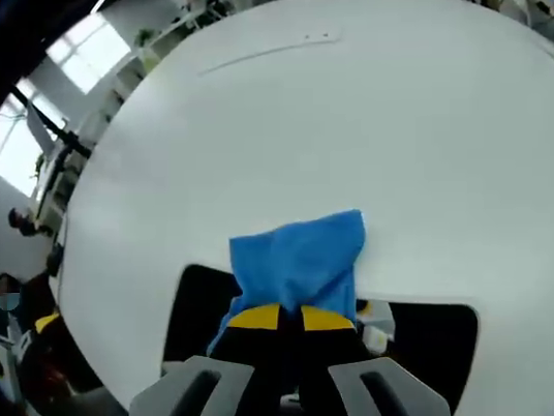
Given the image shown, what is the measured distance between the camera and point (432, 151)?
5.61 inches

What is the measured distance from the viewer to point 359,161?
0.163 meters

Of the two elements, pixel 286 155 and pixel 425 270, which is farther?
pixel 286 155

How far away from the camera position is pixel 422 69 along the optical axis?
0.183 metres

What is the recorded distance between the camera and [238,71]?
0.311 m

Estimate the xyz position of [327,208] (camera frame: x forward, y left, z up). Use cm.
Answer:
(15.7, -3.7, 0.0)

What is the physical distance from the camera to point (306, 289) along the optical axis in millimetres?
106

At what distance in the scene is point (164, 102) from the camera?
0.379 meters

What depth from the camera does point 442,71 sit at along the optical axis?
0.562 feet

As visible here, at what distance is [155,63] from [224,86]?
360.4 cm

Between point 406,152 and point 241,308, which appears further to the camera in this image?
point 406,152

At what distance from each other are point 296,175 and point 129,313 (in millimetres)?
232

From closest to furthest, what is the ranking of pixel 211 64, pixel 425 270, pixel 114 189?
pixel 425 270
pixel 114 189
pixel 211 64

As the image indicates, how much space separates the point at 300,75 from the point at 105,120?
4.833 m

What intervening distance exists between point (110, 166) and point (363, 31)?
1.845ft

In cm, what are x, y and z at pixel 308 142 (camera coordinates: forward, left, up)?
(19.0, -2.8, 5.9)

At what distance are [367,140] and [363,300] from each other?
0.421ft

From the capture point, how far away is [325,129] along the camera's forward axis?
0.190 m

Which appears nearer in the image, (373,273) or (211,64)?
(373,273)

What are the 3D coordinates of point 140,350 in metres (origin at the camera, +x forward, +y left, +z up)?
(0.158, 0.144, -0.149)

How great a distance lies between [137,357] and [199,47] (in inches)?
30.55

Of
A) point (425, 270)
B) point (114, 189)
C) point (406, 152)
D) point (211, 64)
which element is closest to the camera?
point (425, 270)

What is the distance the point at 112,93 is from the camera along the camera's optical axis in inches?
121.70
